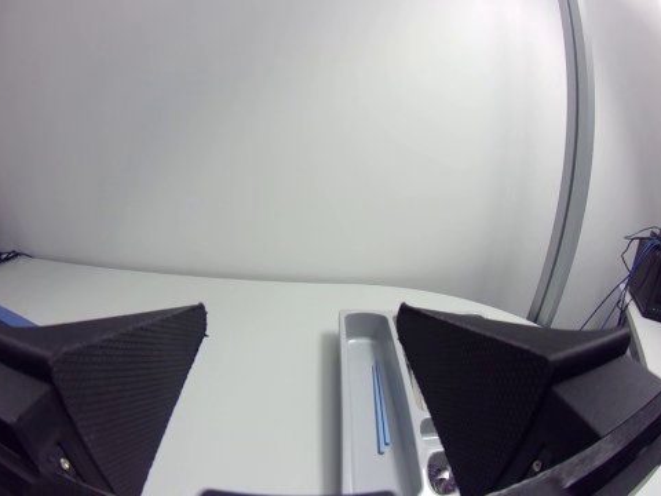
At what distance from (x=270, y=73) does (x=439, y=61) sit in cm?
40.9

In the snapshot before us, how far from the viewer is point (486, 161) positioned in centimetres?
72.8

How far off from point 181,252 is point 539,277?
3.561ft

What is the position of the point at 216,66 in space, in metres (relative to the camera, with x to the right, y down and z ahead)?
(-0.253, -0.412, 0.593)

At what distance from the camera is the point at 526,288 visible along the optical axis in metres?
0.877

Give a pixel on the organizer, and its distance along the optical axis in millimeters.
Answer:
(360, 361), 498 millimeters

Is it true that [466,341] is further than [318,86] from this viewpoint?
No

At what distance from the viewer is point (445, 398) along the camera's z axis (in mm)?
74

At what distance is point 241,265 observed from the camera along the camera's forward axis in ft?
2.509

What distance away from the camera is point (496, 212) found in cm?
78.0

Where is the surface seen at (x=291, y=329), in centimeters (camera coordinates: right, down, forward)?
(-7.2, 15.5, 57.6)

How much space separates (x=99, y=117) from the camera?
0.592 metres

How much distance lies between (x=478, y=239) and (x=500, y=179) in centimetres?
17.4

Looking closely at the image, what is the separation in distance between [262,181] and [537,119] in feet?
2.569

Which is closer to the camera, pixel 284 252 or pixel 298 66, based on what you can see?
pixel 298 66

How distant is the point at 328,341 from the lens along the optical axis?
550mm

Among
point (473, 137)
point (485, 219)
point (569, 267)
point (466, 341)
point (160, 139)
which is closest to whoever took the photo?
point (466, 341)

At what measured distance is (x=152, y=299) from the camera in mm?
607
